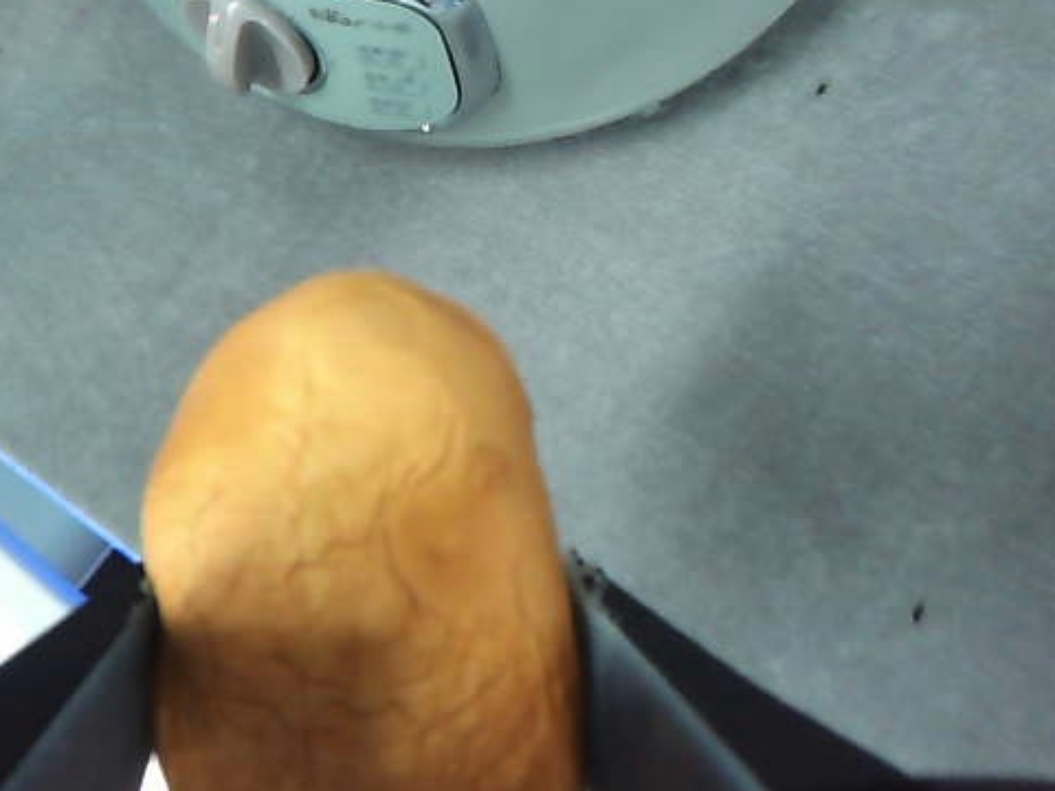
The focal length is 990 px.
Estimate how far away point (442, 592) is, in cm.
10.5
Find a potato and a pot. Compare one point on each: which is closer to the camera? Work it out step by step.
Potato: pixel (361, 618), depth ~ 10.3 cm
Pot: pixel (541, 1), depth ~ 24.3 cm
Compare the depths: 10.3 < 24.3
Answer: potato
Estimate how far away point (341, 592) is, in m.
0.104
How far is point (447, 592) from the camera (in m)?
0.105
